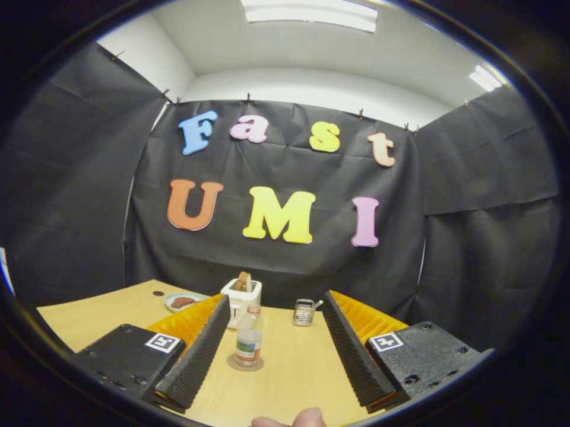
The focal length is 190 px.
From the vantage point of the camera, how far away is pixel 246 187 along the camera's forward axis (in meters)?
1.019

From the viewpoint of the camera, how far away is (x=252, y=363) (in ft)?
1.067

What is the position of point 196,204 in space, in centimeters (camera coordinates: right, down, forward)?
(-47.9, -6.1, 98.4)

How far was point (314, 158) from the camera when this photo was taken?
3.521 ft

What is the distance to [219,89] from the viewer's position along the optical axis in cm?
128.6

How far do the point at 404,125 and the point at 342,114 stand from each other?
0.557 m

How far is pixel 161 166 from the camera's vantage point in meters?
1.032

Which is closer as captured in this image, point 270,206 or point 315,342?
point 315,342

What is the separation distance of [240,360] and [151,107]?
1.727 meters

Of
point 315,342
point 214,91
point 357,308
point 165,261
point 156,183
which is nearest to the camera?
point 357,308

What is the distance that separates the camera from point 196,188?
1.011 metres

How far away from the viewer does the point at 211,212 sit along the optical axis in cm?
97.0

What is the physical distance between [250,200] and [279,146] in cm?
41.0

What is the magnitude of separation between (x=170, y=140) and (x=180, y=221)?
69.1 cm

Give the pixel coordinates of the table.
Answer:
(300, 373)

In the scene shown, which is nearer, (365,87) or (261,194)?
(261,194)

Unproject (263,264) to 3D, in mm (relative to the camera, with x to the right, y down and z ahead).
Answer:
(-100, 279, 902)

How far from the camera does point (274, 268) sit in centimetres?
89.7

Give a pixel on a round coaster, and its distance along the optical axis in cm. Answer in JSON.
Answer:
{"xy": [244, 363], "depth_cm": 32.1}
